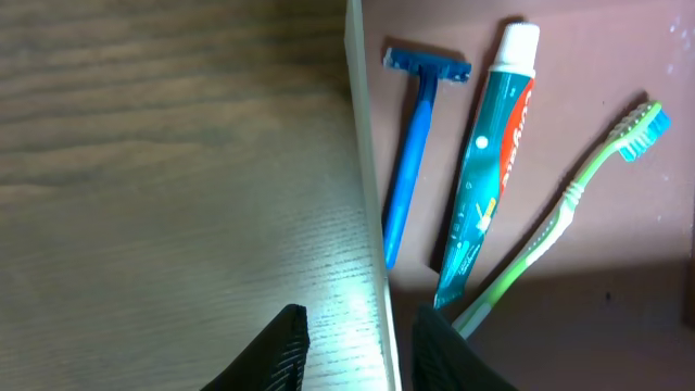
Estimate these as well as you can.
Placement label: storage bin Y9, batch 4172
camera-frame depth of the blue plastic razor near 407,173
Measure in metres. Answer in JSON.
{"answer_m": 0.186}
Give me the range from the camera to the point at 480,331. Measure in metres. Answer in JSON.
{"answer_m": 0.212}
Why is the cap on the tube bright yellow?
The cap is white, not yellow.
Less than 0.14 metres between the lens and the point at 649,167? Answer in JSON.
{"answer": false}
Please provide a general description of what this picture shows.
A blue razor, a tube of toothpaste and a green and white toothbrush lie on a pinkish-brown surface beside a raised edge, with a wood-grained surface to the left and dark gripper fingers at the bottom.
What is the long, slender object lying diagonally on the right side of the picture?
It is a green and white toothbrush with blue bristles.
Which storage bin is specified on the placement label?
Bin Y9.
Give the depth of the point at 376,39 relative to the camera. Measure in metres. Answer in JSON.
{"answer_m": 0.178}
